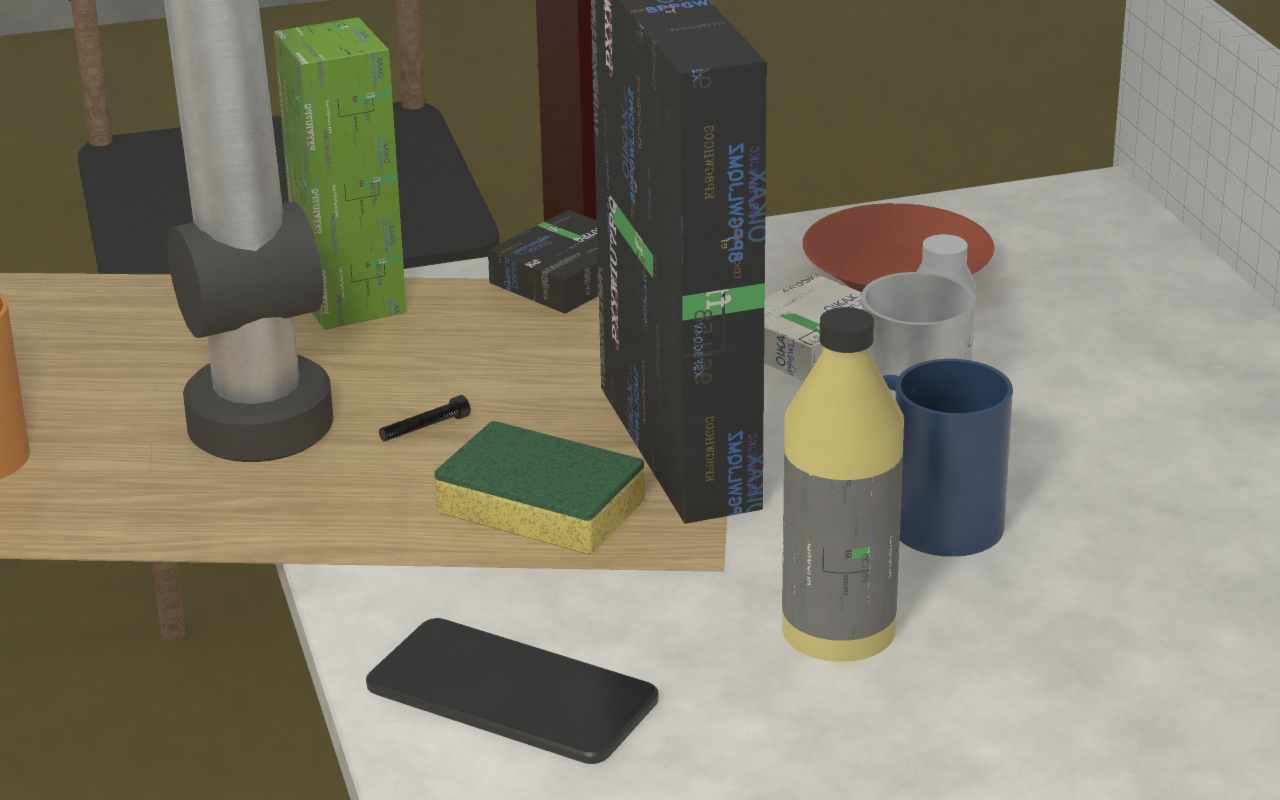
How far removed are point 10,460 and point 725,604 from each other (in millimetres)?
492

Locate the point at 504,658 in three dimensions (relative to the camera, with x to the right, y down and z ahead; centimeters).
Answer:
(-7.9, 15.0, 154.0)

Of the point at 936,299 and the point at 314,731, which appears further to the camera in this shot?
the point at 314,731

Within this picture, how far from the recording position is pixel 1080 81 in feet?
14.614

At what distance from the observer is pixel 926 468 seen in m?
1.616

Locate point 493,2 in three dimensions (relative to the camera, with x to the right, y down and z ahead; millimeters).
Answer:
(-266, -722, 4813)

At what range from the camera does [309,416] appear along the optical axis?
1751 mm

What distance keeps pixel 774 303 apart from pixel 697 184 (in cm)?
32.1

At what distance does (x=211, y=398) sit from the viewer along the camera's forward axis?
1756mm

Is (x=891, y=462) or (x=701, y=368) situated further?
(x=701, y=368)

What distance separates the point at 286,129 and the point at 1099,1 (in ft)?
10.246

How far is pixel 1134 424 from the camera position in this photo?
1779 mm

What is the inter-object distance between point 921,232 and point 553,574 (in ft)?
1.708

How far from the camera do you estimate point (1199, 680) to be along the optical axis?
5.003ft

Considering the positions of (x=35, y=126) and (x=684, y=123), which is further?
(x=35, y=126)

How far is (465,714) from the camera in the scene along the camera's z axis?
4.904ft

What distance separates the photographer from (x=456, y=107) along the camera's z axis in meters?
4.400
